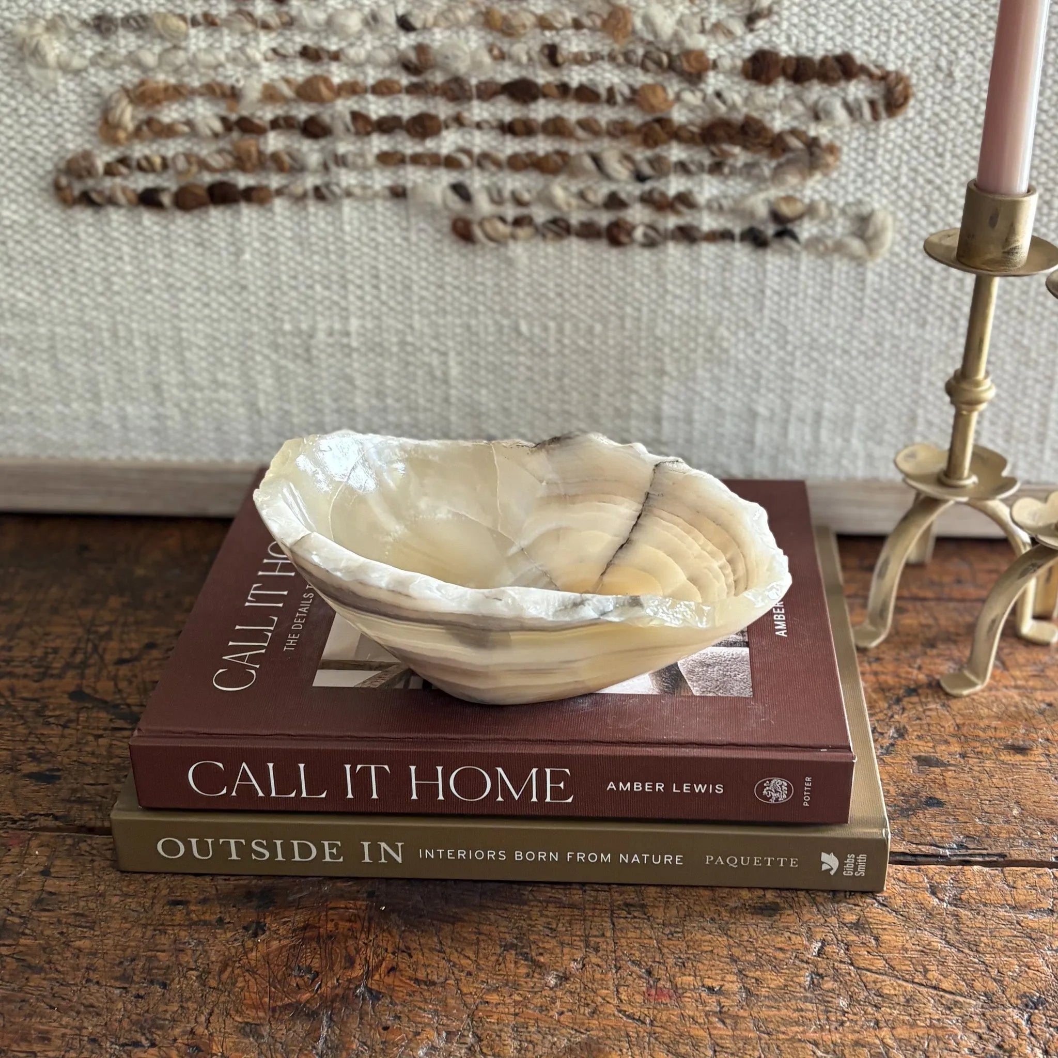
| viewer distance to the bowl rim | 70 centimeters |
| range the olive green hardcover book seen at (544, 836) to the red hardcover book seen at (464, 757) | 4 centimeters |
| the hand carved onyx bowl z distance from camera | 81 centimeters |
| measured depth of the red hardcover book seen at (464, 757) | 73 centimeters |
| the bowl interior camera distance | 81 centimeters |
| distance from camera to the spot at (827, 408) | 92 centimeters |
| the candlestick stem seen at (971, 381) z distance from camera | 80 centimeters |
